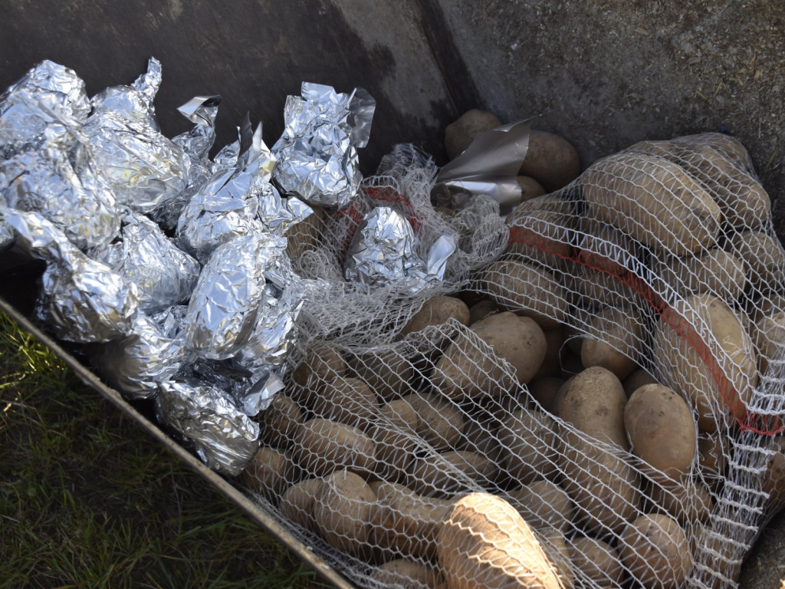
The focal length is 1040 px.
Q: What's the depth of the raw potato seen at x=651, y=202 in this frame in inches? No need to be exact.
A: 30
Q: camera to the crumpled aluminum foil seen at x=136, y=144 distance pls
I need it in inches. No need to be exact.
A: 30
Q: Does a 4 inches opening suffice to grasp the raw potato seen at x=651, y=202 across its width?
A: Yes
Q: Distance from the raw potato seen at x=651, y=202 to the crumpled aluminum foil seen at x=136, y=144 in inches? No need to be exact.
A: 15
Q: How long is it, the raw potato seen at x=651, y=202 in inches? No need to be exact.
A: 4
